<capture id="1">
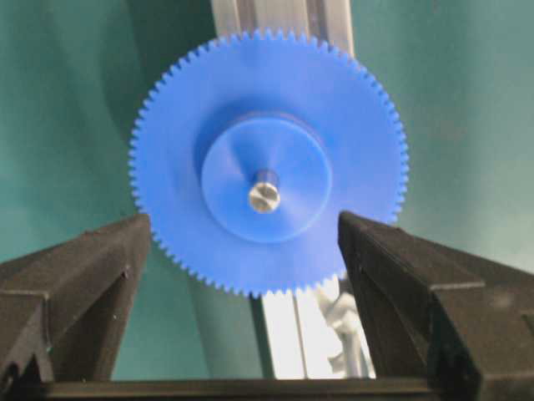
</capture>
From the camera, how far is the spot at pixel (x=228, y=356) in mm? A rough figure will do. around 339 mm
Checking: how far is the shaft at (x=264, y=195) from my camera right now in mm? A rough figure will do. around 214 mm
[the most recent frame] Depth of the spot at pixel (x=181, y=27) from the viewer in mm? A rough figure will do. around 271 mm
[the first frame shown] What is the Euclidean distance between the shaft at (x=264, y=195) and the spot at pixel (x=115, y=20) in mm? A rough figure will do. around 131 mm
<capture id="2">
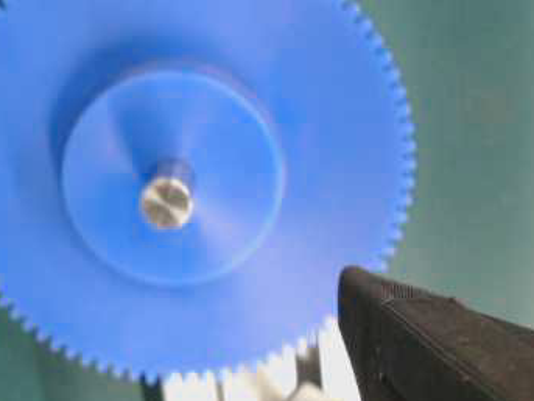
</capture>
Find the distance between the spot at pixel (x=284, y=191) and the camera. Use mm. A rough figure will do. around 262 mm
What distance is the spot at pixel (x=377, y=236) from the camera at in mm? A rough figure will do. around 267 mm
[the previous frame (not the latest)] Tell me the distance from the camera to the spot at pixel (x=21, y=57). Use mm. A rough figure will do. around 281 mm
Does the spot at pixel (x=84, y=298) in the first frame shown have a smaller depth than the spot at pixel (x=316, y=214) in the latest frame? yes
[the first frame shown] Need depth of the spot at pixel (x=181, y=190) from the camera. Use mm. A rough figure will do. around 244 mm
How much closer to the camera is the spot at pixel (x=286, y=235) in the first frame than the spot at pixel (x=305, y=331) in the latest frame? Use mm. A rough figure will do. 37 mm
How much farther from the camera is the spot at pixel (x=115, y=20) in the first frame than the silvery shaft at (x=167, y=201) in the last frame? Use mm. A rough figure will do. 38 mm
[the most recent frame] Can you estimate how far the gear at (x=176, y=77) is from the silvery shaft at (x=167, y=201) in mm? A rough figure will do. around 32 mm
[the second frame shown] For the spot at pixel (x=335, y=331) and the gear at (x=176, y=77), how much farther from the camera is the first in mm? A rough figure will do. around 57 mm
